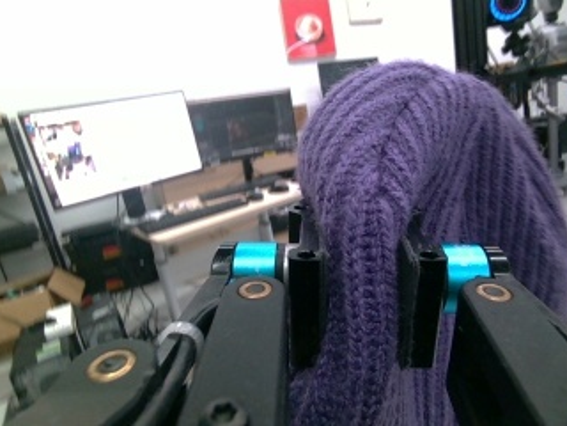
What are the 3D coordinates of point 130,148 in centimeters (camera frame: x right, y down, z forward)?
(-62.9, -26.7, 164.1)

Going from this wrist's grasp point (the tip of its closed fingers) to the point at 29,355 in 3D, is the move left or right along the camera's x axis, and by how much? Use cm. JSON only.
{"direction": "left", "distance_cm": 87.8}

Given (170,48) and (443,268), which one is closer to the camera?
(443,268)

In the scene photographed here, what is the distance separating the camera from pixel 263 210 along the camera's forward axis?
1610 millimetres

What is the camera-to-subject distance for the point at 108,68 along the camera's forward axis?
2722mm

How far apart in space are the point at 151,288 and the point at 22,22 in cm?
186.4

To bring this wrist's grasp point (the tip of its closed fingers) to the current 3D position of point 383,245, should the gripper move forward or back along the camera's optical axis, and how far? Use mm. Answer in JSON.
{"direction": "back", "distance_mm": 32}

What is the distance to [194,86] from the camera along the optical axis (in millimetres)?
2944

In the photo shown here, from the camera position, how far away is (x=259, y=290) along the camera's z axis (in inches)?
2.91

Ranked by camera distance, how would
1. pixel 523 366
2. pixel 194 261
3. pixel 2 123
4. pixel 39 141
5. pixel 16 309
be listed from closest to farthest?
1. pixel 523 366
2. pixel 39 141
3. pixel 194 261
4. pixel 16 309
5. pixel 2 123

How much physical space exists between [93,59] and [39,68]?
316 millimetres

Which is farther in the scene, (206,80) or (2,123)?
(206,80)

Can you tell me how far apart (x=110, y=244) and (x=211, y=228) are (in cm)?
150.0

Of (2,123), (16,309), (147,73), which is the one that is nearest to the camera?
(16,309)

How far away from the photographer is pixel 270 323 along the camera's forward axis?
63 millimetres

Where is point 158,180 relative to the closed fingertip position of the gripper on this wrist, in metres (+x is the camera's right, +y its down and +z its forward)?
(-0.557, -0.150, 1.607)

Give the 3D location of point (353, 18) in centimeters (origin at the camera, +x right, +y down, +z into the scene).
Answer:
(62.8, -173.3, 338.1)

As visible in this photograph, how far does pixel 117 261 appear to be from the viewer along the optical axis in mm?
2718

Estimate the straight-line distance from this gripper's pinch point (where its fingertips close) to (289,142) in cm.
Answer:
196.8

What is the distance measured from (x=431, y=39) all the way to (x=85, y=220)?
11.411 feet

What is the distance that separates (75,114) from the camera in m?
1.522

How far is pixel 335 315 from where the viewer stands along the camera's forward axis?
81 millimetres

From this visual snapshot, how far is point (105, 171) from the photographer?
1.600 meters

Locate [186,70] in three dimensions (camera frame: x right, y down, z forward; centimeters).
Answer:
(-70.9, -105.8, 291.1)

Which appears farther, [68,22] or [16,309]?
[68,22]

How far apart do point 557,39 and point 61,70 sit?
3.411 m

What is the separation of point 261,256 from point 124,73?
305.1 centimetres
